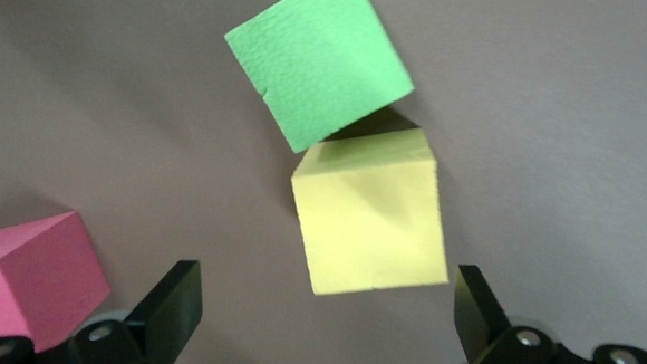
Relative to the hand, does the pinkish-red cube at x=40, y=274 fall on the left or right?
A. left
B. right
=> A. left
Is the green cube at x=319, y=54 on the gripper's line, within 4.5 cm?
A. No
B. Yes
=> A. No
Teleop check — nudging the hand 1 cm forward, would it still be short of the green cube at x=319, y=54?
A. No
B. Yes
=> B. Yes
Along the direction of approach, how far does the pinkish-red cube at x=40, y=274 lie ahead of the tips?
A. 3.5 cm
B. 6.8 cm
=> B. 6.8 cm
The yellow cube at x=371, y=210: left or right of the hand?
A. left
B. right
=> B. right
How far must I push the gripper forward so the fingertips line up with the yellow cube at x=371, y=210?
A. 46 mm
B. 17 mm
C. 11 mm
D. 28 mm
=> D. 28 mm
